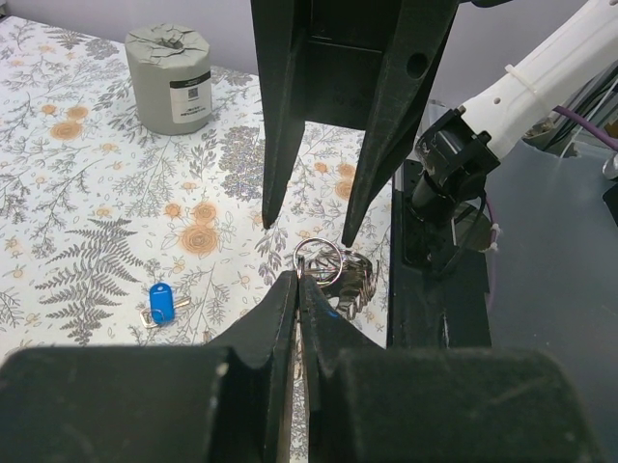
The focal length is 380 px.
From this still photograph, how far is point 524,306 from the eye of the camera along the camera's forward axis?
18.73 inches

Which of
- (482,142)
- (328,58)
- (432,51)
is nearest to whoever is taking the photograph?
(432,51)

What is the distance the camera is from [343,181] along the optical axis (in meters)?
0.554

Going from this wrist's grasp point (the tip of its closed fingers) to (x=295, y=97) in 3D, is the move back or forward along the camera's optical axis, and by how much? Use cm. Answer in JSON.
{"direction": "forward", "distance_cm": 2.9}

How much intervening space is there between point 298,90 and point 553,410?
0.174 meters

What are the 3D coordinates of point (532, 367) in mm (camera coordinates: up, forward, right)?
(-12, 33, 20)

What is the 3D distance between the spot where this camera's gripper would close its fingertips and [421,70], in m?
0.098

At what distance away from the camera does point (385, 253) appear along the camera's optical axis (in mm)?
488

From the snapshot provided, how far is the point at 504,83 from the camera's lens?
396 millimetres

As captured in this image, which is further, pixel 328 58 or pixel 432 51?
pixel 328 58

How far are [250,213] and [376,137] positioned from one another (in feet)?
1.130

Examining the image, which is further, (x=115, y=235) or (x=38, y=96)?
(x=38, y=96)

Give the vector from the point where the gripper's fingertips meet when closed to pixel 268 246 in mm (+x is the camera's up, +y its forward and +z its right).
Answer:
(4, 316, -38)

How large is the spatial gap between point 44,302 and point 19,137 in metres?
0.264

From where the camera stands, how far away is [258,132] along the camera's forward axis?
1.930 ft

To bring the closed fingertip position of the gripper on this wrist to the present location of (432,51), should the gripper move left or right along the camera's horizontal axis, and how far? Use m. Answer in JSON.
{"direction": "right", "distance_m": 0.052}

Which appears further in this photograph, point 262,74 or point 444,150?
point 444,150

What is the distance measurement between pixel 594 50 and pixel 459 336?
0.315 metres

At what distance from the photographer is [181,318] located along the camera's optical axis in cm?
39.2

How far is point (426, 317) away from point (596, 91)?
49.8cm

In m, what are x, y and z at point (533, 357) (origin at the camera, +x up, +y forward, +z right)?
(-0.011, 0.034, 0.021)

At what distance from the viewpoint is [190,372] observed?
32 mm

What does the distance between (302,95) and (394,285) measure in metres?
0.320

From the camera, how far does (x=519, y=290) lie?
0.488 meters

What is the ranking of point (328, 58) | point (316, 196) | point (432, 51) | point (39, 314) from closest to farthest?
point (432, 51)
point (328, 58)
point (39, 314)
point (316, 196)

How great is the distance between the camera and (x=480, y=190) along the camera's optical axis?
0.456 metres

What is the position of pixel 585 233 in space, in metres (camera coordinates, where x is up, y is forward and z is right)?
(0.002, 0.574, 0.436)
